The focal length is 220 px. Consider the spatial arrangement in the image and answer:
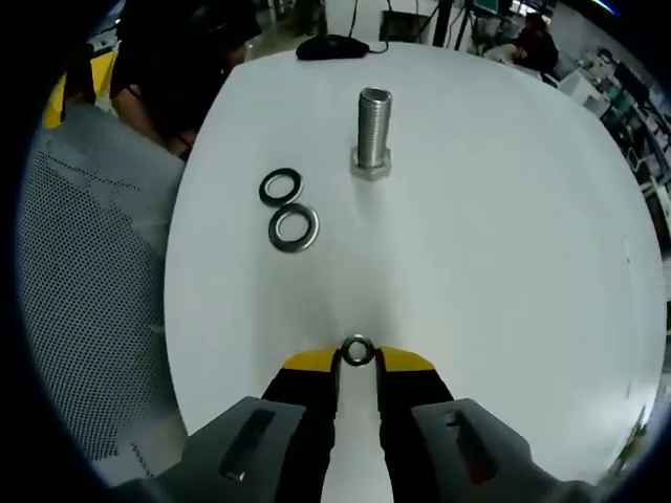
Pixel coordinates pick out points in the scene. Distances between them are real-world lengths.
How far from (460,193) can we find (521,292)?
9.5 centimetres

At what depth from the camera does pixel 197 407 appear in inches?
4.24

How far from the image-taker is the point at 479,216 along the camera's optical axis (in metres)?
0.152

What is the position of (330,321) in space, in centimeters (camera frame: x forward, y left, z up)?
(13.1, 1.1, -4.3)

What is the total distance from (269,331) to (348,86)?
0.873 ft

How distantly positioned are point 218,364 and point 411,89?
1.099 feet

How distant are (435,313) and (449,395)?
71 millimetres

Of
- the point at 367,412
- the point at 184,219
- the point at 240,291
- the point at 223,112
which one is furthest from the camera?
the point at 223,112

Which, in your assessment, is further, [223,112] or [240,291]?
[223,112]

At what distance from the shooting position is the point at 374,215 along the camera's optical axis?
0.502ft

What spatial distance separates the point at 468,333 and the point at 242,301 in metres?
0.153

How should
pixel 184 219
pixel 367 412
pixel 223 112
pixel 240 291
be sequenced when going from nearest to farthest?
1. pixel 367 412
2. pixel 240 291
3. pixel 184 219
4. pixel 223 112

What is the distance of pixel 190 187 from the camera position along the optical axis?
17.0cm

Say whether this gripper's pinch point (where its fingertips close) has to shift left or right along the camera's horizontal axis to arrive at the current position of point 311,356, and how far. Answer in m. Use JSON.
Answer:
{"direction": "left", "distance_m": 0.028}

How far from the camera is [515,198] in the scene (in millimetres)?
158

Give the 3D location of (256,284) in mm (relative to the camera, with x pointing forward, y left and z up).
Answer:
(139, 62, -23)

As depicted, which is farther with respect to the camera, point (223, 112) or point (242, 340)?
point (223, 112)

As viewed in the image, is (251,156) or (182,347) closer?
(182,347)

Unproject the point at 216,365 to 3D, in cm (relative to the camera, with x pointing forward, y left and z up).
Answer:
(12.0, 9.3, -8.1)

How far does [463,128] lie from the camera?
186 mm

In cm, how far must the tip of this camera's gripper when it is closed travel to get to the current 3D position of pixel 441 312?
5.2

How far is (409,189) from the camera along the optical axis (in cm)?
15.9

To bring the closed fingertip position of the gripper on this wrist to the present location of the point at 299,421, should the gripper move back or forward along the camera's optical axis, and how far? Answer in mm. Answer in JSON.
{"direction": "back", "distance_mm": 76}

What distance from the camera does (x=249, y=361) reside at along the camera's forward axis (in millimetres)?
122

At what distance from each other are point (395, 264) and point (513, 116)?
0.959 feet

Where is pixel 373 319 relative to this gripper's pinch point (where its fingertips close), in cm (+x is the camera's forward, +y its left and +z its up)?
(0.3, -0.4, 1.3)

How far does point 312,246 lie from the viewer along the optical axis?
0.146 metres
